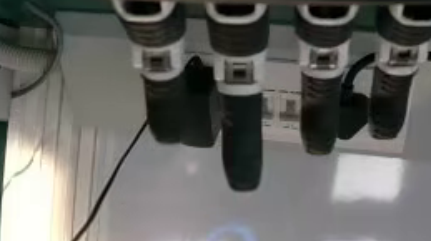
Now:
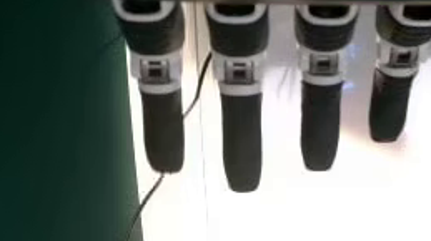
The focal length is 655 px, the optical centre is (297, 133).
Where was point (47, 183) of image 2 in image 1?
out of view
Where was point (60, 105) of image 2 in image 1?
out of view
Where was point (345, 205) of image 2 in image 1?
out of view
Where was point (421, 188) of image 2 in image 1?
out of view
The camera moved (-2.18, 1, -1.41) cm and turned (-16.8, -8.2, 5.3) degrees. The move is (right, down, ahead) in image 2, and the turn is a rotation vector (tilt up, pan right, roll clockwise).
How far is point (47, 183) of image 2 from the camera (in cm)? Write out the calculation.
Match in image 1: out of view, so can't triangulate
Depth ≈ 62.5 cm
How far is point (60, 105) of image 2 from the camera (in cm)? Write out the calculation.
Match in image 1: out of view, so can't triangulate
Depth ≈ 59.4 cm
